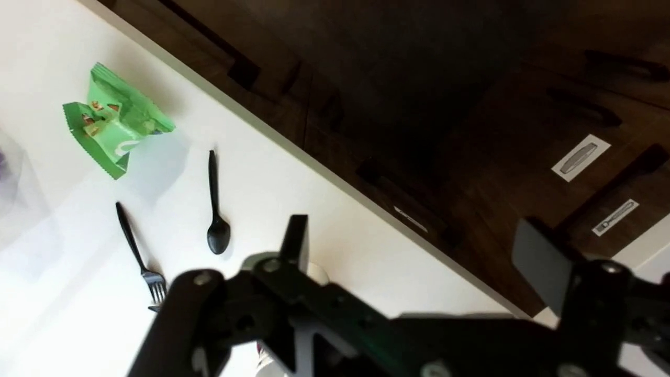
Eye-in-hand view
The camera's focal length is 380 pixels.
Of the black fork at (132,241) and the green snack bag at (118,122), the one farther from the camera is the black fork.
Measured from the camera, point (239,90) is fifty centimetres away.
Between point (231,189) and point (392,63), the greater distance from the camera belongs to point (392,63).
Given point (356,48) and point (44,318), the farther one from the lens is point (356,48).
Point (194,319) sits nine centimetres from the camera.
